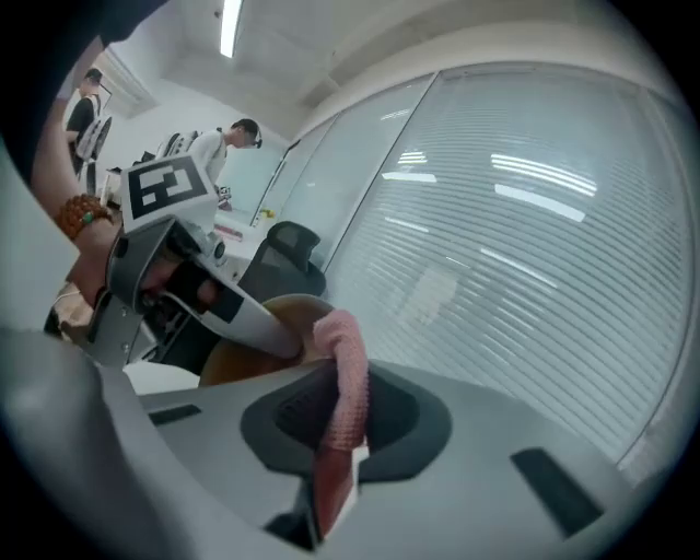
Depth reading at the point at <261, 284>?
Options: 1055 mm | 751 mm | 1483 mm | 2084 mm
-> 751 mm
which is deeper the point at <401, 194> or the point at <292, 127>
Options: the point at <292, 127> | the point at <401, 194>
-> the point at <292, 127>
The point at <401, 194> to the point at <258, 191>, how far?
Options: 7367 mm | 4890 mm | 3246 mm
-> 3246 mm
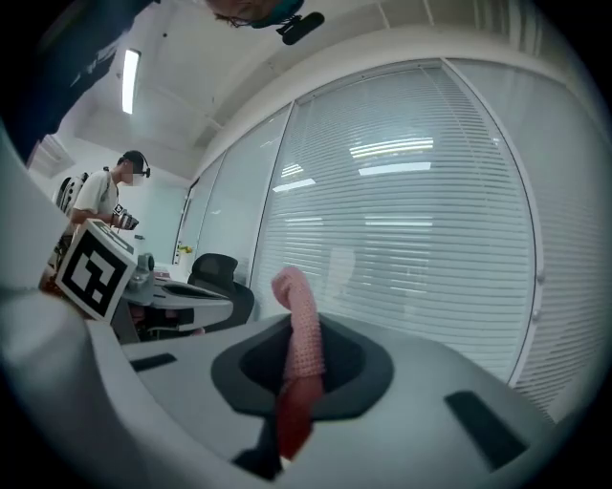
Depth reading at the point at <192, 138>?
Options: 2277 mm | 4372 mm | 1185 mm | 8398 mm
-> 2277 mm
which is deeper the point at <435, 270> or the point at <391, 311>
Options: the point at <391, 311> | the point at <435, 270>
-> the point at <391, 311>
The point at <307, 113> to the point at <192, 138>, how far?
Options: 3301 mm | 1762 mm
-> 3301 mm
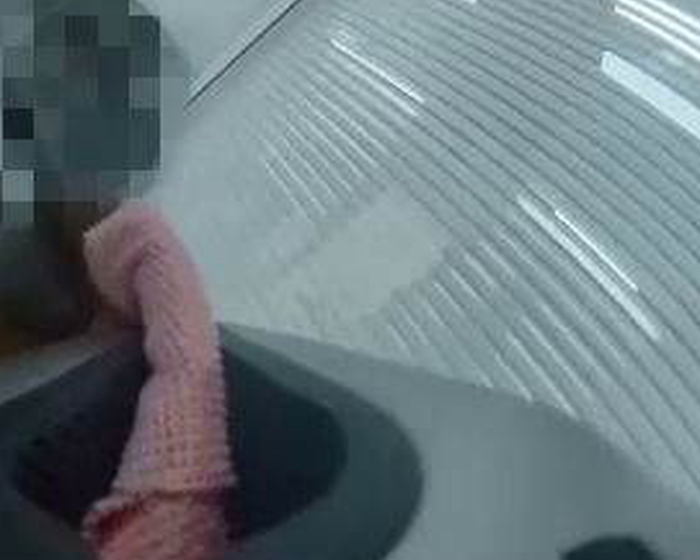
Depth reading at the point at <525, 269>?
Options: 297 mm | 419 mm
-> 419 mm
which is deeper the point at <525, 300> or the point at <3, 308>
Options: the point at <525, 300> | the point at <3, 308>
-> the point at <525, 300>
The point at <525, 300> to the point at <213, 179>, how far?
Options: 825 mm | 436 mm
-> 436 mm
